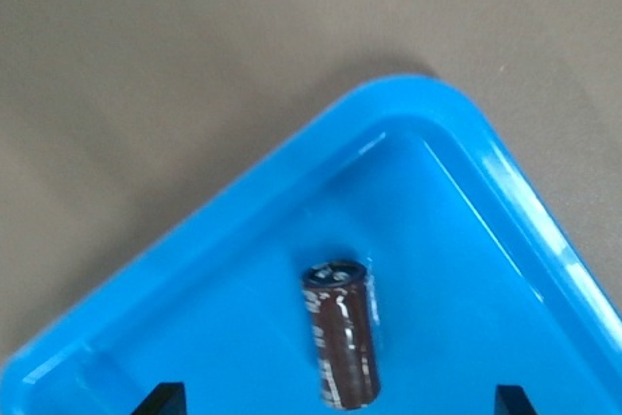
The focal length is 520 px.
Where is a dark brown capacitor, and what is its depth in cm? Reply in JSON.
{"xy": [341, 336], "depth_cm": 22.3}
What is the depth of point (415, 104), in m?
0.187
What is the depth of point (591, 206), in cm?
23.1
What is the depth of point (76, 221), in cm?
24.2
